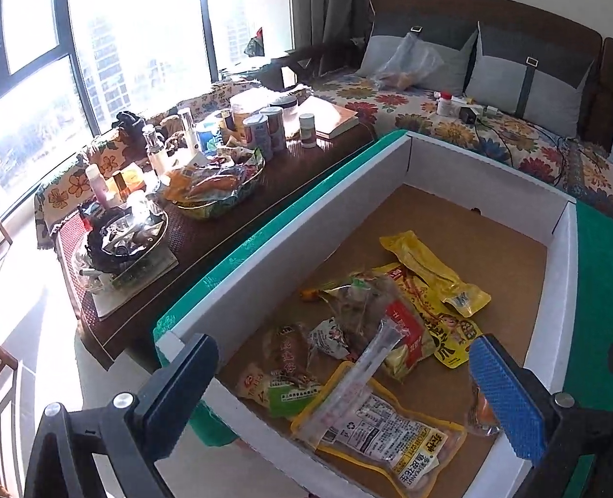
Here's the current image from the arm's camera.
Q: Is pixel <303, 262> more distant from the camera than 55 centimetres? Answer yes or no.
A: No
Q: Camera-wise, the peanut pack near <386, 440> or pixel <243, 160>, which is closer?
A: The peanut pack near <386, 440>
